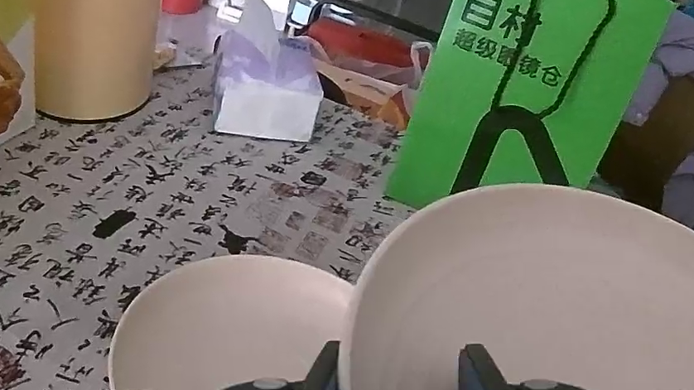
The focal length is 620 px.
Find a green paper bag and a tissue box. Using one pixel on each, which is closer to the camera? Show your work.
Green paper bag: pixel (549, 36), depth ~ 50.9 cm
Tissue box: pixel (269, 89), depth ~ 60.0 cm
Comparison: 50.9 < 60.0
Closer: green paper bag
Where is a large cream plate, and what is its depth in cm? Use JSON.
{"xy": [590, 291], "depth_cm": 22.0}
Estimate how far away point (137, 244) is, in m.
0.455
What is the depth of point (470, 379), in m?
0.129
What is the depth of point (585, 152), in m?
0.549
